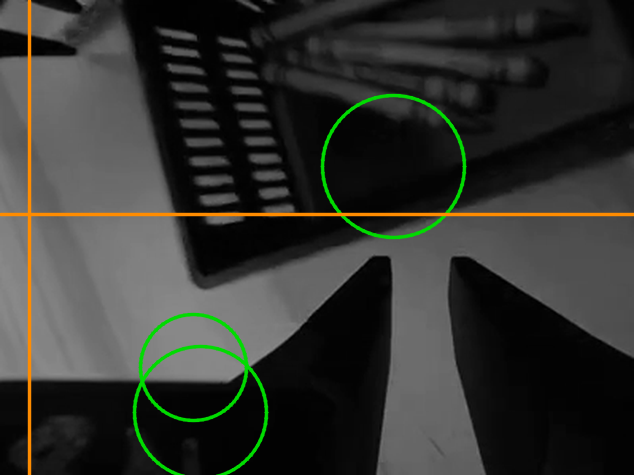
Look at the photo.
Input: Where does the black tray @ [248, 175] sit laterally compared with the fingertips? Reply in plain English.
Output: Around 58 millimeters to the left.
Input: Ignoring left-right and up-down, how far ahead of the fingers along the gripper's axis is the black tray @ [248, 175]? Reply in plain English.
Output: About 82 millimeters.
